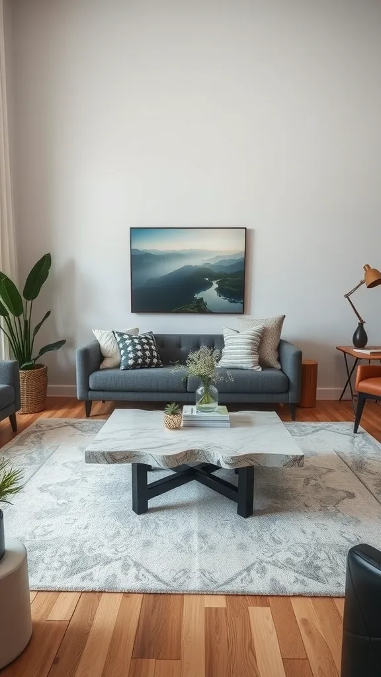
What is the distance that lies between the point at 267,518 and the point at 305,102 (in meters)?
4.23

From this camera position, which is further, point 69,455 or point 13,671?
point 69,455

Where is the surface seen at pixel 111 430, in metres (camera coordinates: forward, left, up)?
(2.90, 0.49, -0.57)

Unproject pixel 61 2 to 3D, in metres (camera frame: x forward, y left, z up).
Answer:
(4.85, 1.33, 3.47)

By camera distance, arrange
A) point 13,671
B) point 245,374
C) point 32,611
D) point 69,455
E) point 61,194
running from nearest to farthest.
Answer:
point 13,671, point 32,611, point 69,455, point 245,374, point 61,194

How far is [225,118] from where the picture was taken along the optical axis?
16.2 feet

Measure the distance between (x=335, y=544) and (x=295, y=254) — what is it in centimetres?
338

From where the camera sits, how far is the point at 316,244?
5070mm

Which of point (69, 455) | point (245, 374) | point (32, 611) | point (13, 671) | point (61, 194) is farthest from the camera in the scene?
point (61, 194)

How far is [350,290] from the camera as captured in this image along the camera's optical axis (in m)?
5.12

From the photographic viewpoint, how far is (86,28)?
4887 millimetres

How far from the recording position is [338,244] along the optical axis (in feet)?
16.6

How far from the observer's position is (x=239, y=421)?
10.2ft

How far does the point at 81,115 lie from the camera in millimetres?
5012

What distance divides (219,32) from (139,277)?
2648 mm

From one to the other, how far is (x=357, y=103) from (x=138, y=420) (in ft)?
13.3

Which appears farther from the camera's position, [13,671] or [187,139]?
[187,139]

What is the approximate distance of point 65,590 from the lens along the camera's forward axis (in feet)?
6.64

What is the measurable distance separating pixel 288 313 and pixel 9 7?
4323 mm

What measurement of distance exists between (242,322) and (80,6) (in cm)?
367

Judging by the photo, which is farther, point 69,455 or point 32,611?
point 69,455

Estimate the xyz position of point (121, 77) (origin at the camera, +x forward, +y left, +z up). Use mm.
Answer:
(4941, 729, 2758)

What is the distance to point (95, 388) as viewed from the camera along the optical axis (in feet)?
14.5
